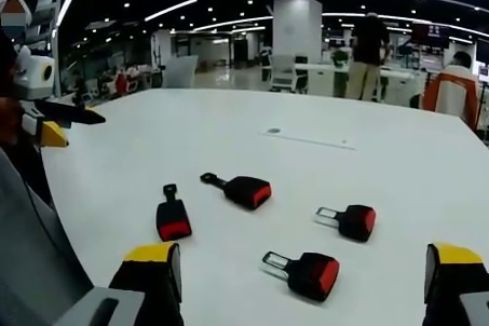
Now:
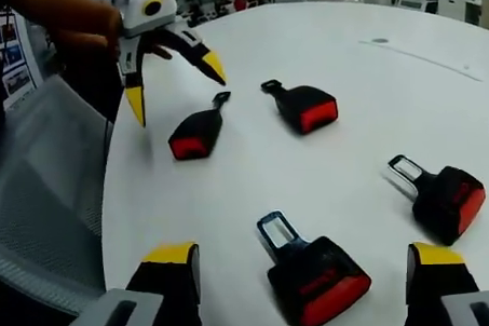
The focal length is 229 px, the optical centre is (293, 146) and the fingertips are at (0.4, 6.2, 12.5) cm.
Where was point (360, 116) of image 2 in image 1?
[283, 191]
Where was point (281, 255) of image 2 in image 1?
[287, 269]
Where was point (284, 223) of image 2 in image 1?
[278, 256]
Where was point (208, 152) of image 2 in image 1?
[190, 231]
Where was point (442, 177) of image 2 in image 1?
[348, 211]
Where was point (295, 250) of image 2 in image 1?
[294, 264]
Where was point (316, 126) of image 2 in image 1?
[260, 202]
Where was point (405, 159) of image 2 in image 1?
[324, 208]
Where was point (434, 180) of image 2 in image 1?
[345, 213]
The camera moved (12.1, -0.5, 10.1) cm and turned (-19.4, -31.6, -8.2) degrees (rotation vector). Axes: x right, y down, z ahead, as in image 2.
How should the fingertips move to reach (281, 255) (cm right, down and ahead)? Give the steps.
Match in image 1: (287, 269)
Lens distortion: significant, but it mostly cancels in the depth
Without the rotation = (287, 269) rotated by (19.4, 31.6, 8.2) degrees = (405, 196)
Disparity in x = 405 - 281 = 124 px
Pixels from centre = 405 - 293 = 112 px
Depth = (focal length * move right - pixels from centre * move ahead) / disparity = (229 * 12.1 - 112 * 10.1) / 124 = (2770.9 - 1131.2) / 124 = 1639.7 / 124 = 13.2 cm
Right of the camera: about -0.8 cm
Down from the camera: about 6.9 cm
Offset = (right, down, depth) - fingertips = (-0.8, 6.9, 13.2) - (0.4, 6.2, 12.5) = (-1.2, 0.7, 0.7) cm
Would the fingertips close on that exact spot? maybe
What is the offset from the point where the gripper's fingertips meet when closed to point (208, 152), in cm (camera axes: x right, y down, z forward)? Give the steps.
Match in image 1: (190, 231)
Lens distortion: too large to triangulate
Depth: about 24.8 cm
Right of the camera: about -9.7 cm
Down from the camera: about 0.8 cm
Offset = (right, down, depth) - fingertips = (-9.7, 0.8, 24.8) - (0.4, 6.2, 12.5) = (-10.1, -5.4, 12.3) cm
Would the fingertips close on that exact spot? no
